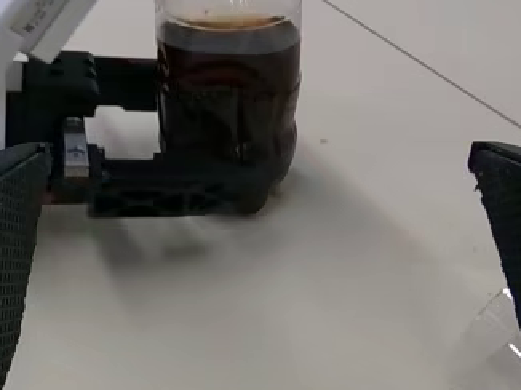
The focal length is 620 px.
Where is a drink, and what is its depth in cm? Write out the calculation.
Position in the image: (230, 69)
Endpoints: (160, 100), (296, 100)
Size in the image = 296 - 160 = 136 px
True size ~ 6.1 cm
Depth = focal length * true size / size in the image = 620 * 6.1 / 136 = 27.8 cm
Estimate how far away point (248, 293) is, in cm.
25.4
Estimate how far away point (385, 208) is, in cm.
29.4
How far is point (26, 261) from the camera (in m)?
0.09
